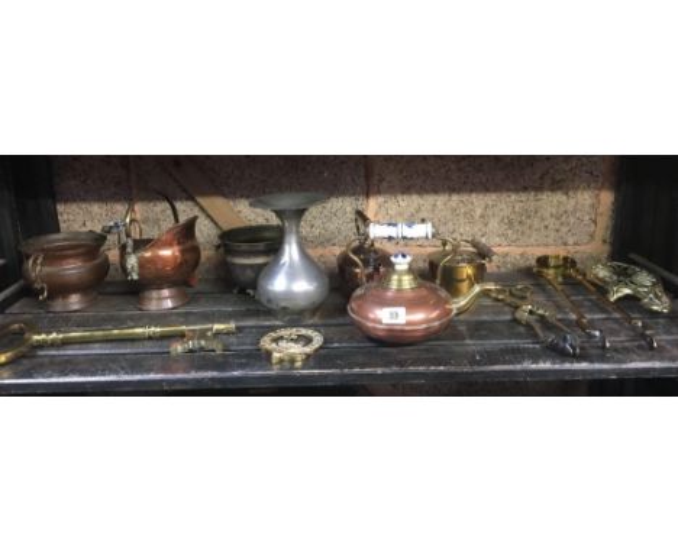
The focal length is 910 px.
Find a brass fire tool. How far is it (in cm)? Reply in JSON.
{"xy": [535, 319], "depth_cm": 188.1}
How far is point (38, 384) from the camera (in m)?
1.680
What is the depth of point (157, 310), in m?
1.972
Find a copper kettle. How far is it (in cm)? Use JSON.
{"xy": [400, 306], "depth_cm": 174.6}
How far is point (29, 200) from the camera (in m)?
2.144
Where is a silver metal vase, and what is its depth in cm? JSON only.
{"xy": [291, 261], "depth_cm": 188.9}
